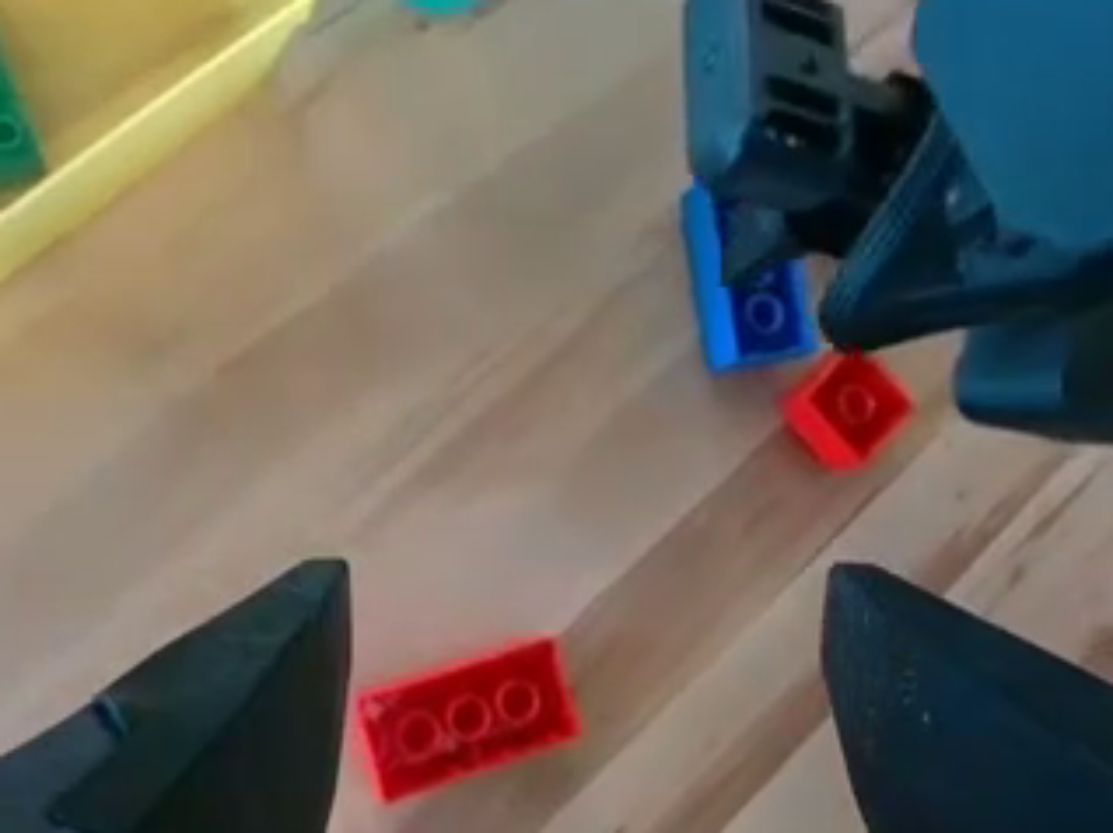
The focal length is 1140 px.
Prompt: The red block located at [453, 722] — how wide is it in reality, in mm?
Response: around 32 millimetres

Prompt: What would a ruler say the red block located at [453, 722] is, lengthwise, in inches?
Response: around 2.5 inches

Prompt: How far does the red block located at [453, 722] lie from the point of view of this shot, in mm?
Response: around 344 millimetres

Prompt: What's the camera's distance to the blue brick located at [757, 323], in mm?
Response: around 392 millimetres

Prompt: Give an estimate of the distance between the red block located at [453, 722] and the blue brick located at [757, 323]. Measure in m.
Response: around 0.169 metres

